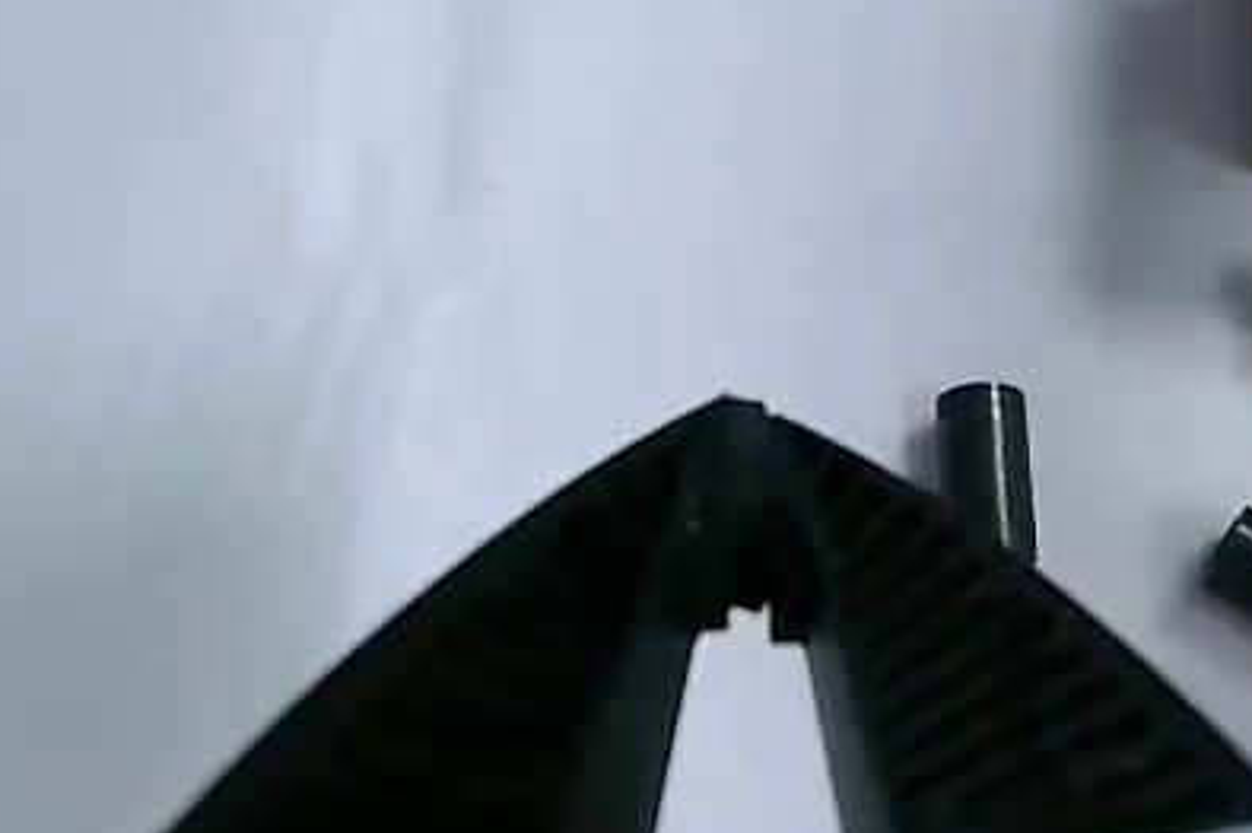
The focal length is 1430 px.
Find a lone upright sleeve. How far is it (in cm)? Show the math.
Position in the image: (983, 468)
Edges: (937, 477), (1029, 471)
Span in pixels = sqrt((1029 - 937)^2 + (477 - 471)^2) = 92 px
Physical span: about 1.8 cm
Distance from the camera = focal length * physical span / span in pixels = 1430 * 1.8 / 92 = 28.0 cm
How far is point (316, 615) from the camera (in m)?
0.28
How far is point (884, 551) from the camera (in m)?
0.12
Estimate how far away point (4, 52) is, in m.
0.35
